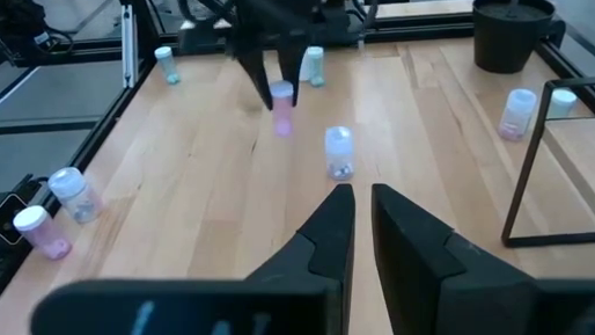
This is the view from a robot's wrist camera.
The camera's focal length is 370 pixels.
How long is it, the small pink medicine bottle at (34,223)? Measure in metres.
It comes to about 0.066 metres.

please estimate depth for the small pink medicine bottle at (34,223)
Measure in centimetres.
Maybe 36.6 centimetres.

